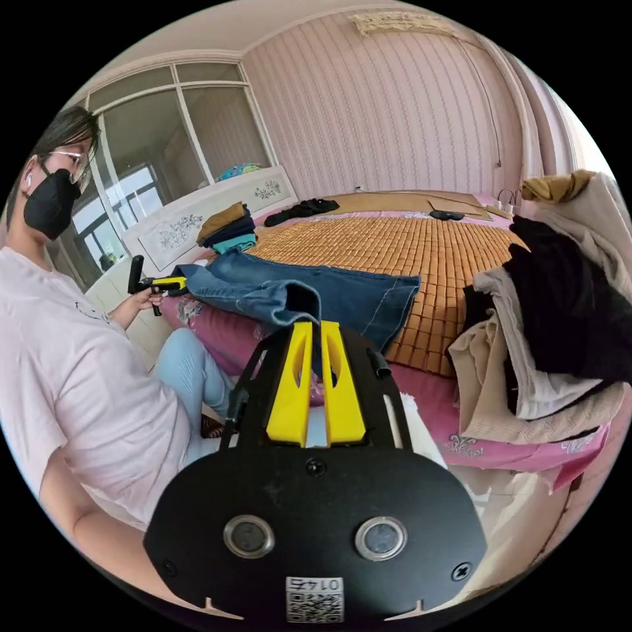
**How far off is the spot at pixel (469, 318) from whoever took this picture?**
234mm.

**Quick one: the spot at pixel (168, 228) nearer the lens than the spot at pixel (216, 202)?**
Yes.

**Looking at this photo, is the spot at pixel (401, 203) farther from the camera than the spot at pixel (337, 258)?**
Yes.

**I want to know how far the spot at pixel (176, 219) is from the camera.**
1098mm.

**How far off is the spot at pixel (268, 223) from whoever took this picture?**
1346mm.

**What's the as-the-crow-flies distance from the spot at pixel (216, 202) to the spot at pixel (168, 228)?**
503mm.

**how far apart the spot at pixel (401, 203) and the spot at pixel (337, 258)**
834mm.

